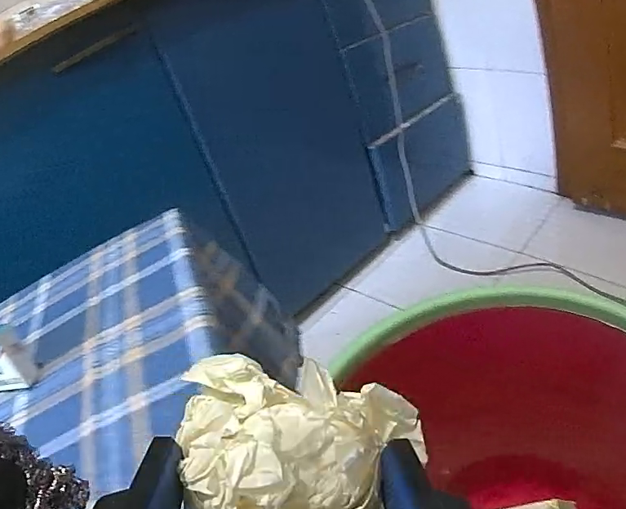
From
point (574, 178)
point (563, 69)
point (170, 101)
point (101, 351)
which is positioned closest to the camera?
point (101, 351)

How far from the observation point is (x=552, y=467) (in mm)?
364

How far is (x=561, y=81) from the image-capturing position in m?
1.007

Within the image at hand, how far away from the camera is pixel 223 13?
0.817 meters

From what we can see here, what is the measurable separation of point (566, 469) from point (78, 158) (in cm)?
75.7

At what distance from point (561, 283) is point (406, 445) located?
1048mm

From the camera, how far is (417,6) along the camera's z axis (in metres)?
1.145

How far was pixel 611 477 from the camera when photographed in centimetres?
30.7

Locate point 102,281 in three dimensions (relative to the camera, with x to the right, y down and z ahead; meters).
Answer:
(-0.190, 0.021, 0.426)

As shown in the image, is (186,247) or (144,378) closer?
(144,378)

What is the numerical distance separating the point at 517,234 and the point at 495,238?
60 millimetres

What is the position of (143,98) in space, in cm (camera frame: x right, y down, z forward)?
(-27.2, -26.2, 76.3)

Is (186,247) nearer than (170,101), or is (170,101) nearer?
(186,247)

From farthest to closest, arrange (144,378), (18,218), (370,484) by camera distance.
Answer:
(18,218), (144,378), (370,484)

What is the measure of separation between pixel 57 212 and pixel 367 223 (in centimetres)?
72.6

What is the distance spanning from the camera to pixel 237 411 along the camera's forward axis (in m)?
0.110

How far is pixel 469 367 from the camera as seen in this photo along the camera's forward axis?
0.311m

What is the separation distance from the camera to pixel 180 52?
0.785m

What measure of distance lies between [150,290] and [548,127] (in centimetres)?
115.9

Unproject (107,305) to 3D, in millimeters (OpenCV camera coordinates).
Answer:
(-169, 39, 387)

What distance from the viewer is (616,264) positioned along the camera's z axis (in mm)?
996

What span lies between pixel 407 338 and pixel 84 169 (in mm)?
626

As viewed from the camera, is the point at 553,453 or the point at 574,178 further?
the point at 574,178
